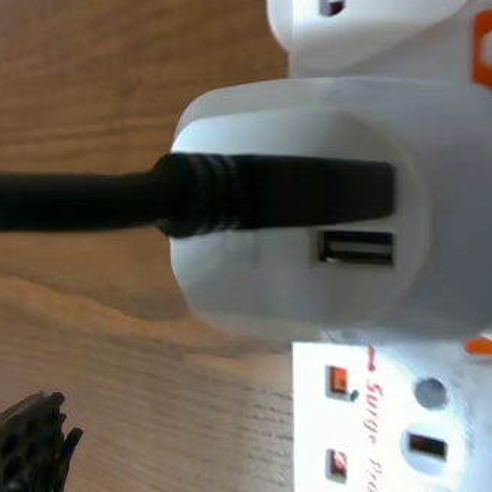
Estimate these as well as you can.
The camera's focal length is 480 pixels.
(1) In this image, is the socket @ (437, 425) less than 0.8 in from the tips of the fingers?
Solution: nope
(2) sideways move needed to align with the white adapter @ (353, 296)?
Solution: Roughly 1.2 cm right for the white adapter @ (353, 296).
